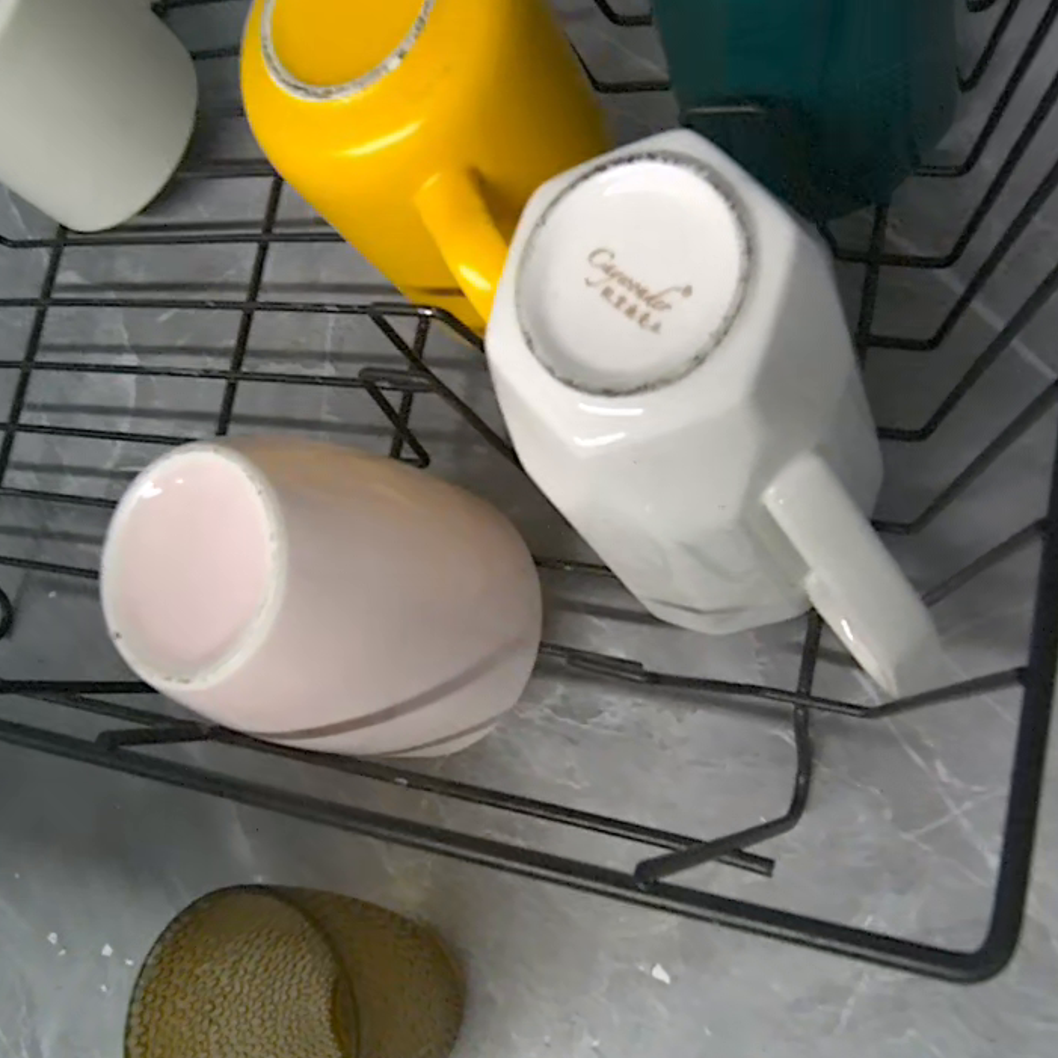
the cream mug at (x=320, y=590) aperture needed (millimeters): 69
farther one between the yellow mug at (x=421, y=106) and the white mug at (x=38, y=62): white mug
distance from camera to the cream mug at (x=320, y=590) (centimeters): 22.8
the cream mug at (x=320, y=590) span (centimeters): 12.0
